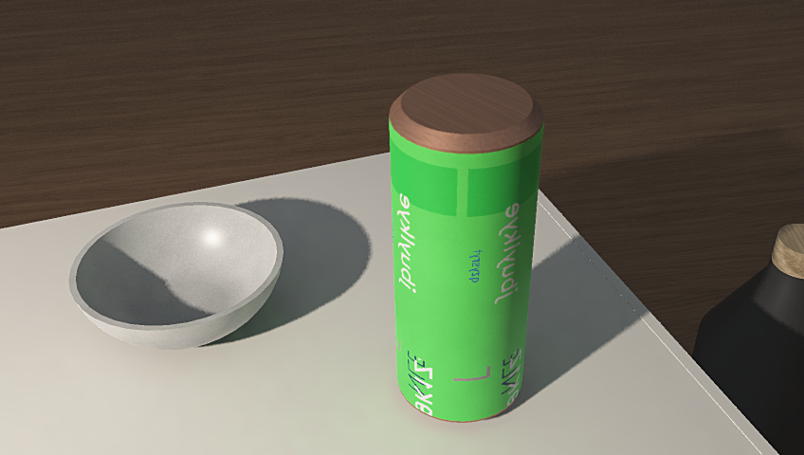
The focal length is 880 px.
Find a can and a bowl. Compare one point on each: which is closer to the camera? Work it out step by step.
Can: at (463, 241), depth ≈ 30.2 cm
Bowl: at (177, 274), depth ≈ 43.5 cm
Compare the depths: 30.2 < 43.5
Closer: can
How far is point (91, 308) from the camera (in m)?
0.374
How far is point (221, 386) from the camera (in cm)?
37.9
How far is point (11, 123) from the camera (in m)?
1.263
